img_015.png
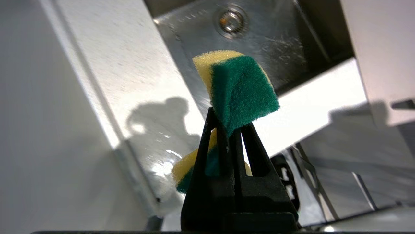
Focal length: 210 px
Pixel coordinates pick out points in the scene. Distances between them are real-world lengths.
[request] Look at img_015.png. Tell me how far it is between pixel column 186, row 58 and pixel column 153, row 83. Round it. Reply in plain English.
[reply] Roughly 26 cm.
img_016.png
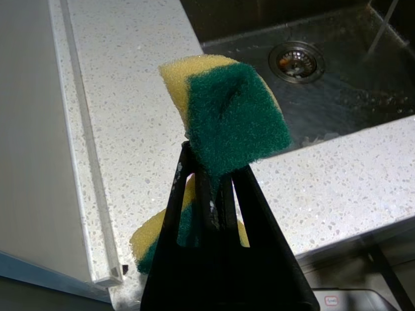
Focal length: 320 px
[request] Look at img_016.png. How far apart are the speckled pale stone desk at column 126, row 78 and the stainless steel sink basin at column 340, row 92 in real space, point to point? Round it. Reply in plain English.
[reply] 46 cm or so.
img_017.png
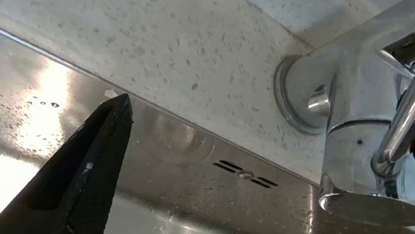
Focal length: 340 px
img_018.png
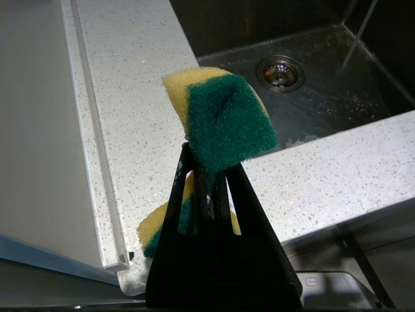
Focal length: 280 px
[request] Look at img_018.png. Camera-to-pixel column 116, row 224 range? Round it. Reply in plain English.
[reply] Looks like 27 cm.
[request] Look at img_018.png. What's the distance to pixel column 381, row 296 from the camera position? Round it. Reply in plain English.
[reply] 98 cm, roughly.
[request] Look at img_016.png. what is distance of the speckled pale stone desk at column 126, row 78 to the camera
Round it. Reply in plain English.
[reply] 39 cm, roughly.
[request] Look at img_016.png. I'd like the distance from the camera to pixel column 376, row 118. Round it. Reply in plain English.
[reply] Approximately 64 cm.
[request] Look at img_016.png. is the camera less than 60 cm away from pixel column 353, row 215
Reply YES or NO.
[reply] YES
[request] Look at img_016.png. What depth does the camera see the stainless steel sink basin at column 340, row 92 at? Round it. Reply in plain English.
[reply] I'd say 67 cm.
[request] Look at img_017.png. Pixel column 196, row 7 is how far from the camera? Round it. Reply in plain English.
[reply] 21 cm.
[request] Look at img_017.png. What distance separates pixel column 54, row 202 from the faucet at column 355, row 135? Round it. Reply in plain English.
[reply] My estimate is 12 cm.
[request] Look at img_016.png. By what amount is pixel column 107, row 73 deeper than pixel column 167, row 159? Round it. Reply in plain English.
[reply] The gap is 5 cm.
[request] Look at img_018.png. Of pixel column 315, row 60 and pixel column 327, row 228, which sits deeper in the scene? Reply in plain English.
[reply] Pixel column 315, row 60, it's more distant.
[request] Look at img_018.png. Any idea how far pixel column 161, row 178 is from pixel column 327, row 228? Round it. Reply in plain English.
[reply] It's about 19 cm.
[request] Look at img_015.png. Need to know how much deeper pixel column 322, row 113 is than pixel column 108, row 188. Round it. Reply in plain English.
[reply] by 18 cm
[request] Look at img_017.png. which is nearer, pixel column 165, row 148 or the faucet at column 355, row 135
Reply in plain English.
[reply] The faucet at column 355, row 135 is closer to the camera.
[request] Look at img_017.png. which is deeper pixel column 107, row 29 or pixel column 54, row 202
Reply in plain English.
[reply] It's pixel column 107, row 29.
